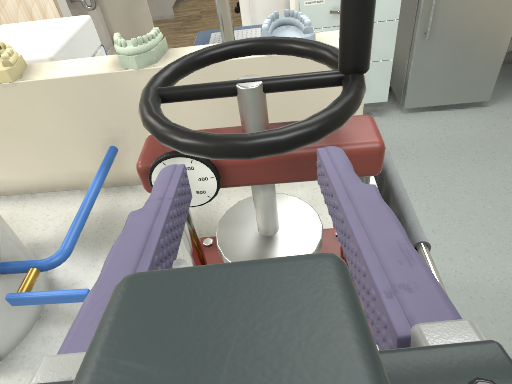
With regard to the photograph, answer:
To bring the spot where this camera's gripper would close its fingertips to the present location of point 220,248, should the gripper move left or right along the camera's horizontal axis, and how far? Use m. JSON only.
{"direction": "left", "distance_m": 0.033}

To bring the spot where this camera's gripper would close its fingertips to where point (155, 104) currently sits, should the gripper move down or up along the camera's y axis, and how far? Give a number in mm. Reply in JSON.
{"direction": "up", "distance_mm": 52}

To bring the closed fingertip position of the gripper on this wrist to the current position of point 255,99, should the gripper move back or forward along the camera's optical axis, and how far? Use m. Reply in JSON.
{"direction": "forward", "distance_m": 0.108}

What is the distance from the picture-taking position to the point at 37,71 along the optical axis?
21.01 inches

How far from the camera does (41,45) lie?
0.70 m

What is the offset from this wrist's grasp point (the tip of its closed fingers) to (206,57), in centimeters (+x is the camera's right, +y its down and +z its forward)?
(-4.1, -10.6, 15.5)

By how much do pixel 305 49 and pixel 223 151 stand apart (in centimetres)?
14.4

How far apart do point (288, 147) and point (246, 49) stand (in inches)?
5.86

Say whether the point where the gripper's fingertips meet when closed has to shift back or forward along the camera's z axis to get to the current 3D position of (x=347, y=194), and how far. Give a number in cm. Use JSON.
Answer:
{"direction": "back", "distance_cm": 4.3}

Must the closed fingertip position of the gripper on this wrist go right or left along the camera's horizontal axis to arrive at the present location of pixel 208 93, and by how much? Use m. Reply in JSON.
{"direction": "left", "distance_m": 0.033}

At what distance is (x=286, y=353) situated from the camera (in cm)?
3.7

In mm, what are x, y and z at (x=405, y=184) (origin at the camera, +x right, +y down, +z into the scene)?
(731, -37, 1858)

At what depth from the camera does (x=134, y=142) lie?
58.2 cm

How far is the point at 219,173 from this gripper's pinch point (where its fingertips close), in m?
0.14

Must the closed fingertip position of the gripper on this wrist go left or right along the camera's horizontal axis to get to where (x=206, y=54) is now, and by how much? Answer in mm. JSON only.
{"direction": "left", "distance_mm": 41}

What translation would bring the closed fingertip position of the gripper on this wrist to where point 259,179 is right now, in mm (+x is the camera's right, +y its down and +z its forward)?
(4, -2, 140)

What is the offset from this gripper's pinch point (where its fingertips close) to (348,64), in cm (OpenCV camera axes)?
(6.5, -7.9, 9.1)

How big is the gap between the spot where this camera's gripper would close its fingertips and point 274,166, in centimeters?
13.3

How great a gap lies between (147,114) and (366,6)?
6.08 inches

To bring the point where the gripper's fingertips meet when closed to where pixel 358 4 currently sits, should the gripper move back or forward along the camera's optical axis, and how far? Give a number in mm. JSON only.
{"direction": "forward", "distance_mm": 64}
